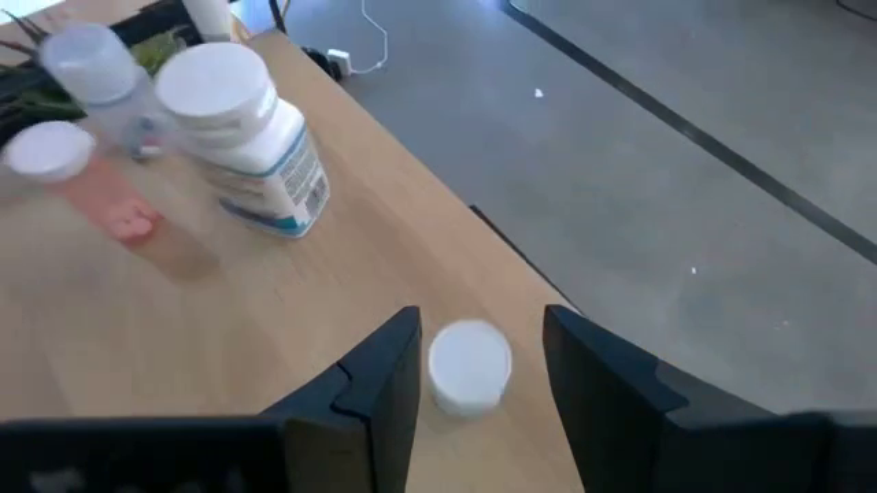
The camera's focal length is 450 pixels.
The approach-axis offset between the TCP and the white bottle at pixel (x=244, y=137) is 7.4 cm.
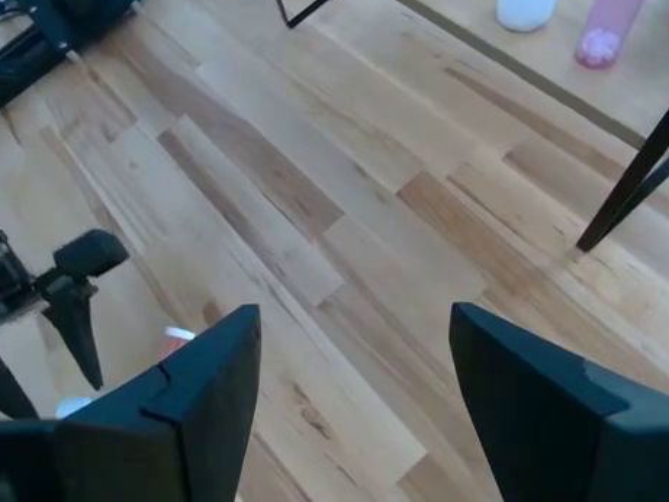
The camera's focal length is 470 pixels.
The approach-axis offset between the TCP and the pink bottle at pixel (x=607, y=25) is 18.7 cm.
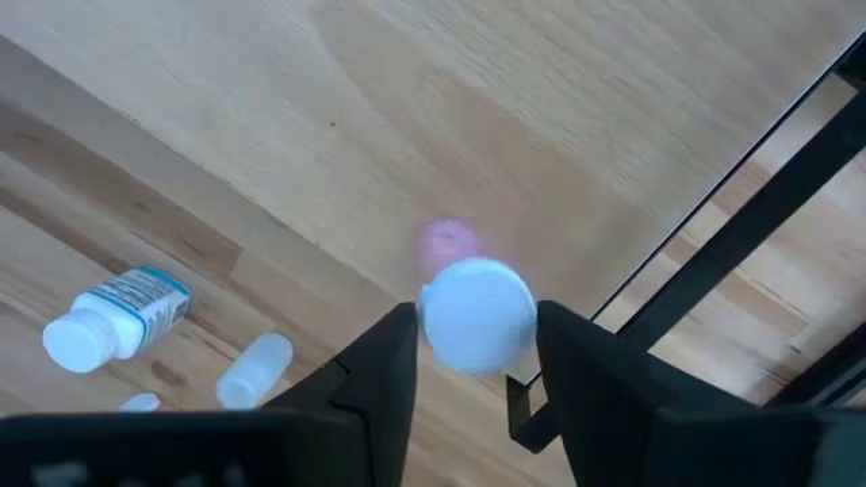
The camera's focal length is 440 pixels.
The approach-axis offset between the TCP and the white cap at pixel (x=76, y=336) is 14.2 cm.
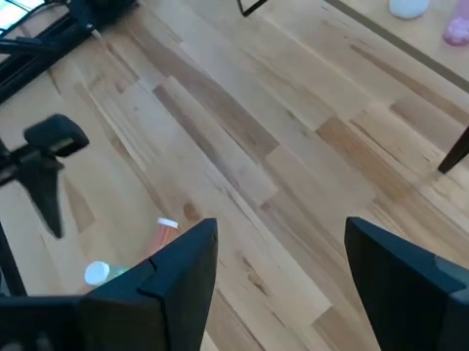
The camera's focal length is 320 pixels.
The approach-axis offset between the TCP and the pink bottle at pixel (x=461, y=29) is 19.0 cm.
